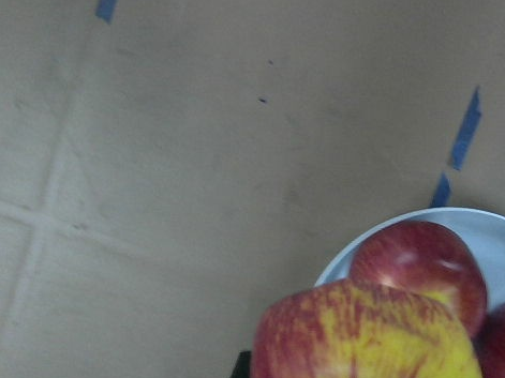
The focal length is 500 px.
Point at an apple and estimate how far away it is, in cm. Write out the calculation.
Position in the image: (366, 367)
Edges: (251, 366), (477, 366)
Size in pixels = 477 − 251 = 226 px
Actual size ≈ 5.6 cm
Distance from the camera = focal length × actual size / size in pixels = 500 × 5.6 / 226 = 12.4 cm
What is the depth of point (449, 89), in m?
0.30
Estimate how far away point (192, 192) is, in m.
0.31
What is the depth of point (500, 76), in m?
0.30
